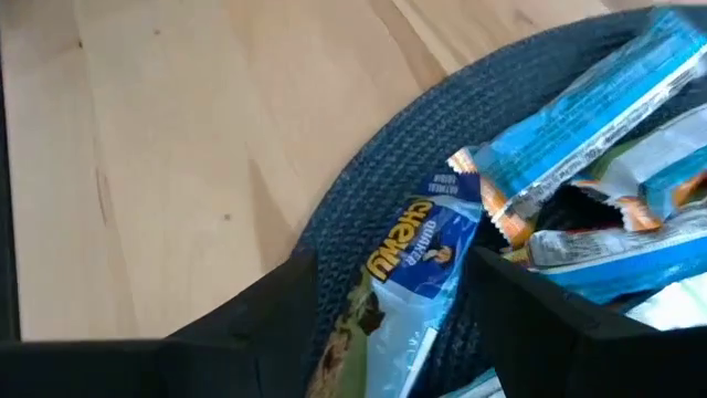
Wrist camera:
Between the point at column 245, row 43 and the point at column 411, row 154, the greater distance from the camera belongs to the point at column 245, row 43.
In camera coordinates, the point at column 496, row 297 has a depth of 8.5 centimeters.
From the lens, the point at column 256, row 110 is about 18.6 centimeters away.
In camera coordinates, the point at column 309, row 261 has a depth of 9.5 centimeters.
As the crow flies, the point at column 496, row 297 to the point at column 256, row 110 is 15.0 centimeters.
The direct distance between the point at column 245, row 43 and the point at column 356, row 93 works out to 7.6 centimeters.
